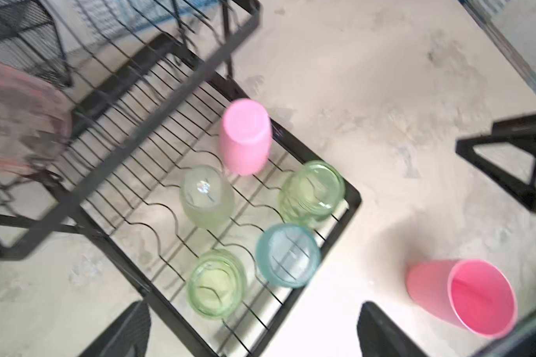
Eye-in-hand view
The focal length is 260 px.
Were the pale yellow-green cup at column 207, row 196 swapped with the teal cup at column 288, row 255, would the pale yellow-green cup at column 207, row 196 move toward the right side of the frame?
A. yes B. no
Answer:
A.
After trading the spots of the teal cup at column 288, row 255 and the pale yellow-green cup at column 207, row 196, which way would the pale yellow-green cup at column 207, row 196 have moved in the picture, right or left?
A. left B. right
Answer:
B.
